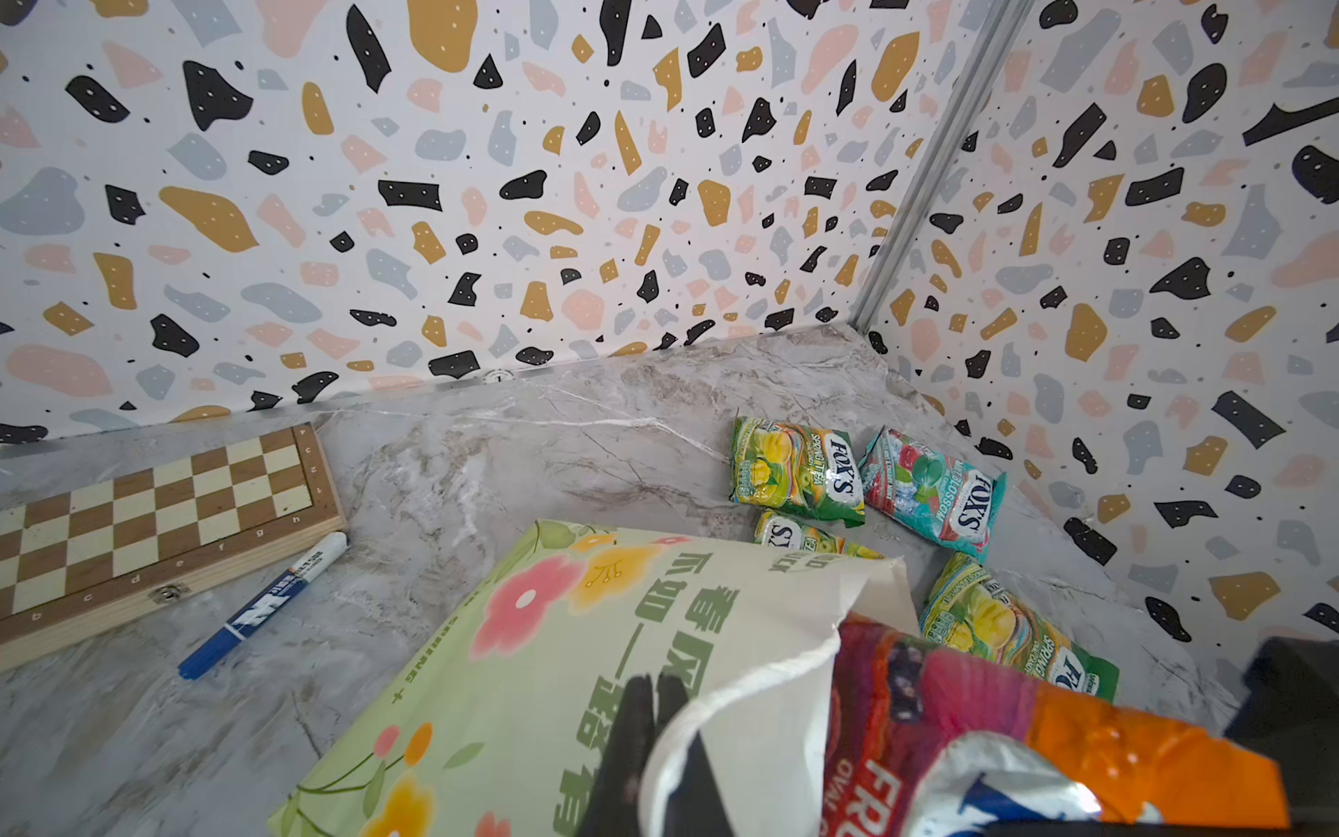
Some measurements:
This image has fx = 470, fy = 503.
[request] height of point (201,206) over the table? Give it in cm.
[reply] 19.1 centimetres
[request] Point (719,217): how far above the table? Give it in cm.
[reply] 16.6 centimetres
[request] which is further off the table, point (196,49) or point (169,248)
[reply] point (196,49)
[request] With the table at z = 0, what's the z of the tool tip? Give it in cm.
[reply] 29.8 centimetres
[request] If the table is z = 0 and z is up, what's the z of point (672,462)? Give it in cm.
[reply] 0.0 centimetres
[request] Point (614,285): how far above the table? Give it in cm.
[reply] 8.7 centimetres
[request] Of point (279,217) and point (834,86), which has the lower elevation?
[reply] point (279,217)
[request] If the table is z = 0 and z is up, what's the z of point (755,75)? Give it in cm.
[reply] 30.8 centimetres
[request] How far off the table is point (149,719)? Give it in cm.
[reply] 0.0 centimetres
